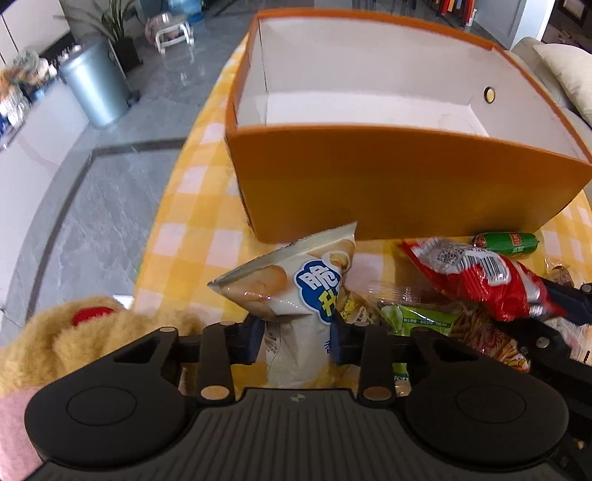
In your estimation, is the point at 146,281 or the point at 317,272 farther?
the point at 146,281

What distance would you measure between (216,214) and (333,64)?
0.22 metres

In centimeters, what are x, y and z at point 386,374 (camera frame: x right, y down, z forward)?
(2.4, 3.5, 6.8)

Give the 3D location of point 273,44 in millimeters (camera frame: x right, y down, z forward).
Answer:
(-27, -227, 248)

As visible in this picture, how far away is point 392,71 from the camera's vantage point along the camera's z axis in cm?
27.9

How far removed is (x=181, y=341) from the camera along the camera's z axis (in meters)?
0.09

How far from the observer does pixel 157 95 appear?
1.03 m

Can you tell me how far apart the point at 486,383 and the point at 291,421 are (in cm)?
5.2

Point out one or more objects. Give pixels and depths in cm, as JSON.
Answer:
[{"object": "yellow checked tablecloth", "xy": [192, 222], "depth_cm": 24.7}, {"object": "orange box", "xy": [370, 178], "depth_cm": 15.9}, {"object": "white chip bag", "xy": [296, 285], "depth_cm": 13.5}]

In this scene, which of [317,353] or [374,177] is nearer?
[317,353]

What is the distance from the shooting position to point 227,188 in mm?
262

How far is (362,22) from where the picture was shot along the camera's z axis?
0.22 m

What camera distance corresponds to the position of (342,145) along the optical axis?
135 mm

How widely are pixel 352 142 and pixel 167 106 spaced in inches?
45.91

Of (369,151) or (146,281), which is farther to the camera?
(146,281)

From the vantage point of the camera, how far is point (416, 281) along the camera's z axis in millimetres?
210

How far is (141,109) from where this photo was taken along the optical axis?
98.4cm

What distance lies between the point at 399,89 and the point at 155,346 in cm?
37.5
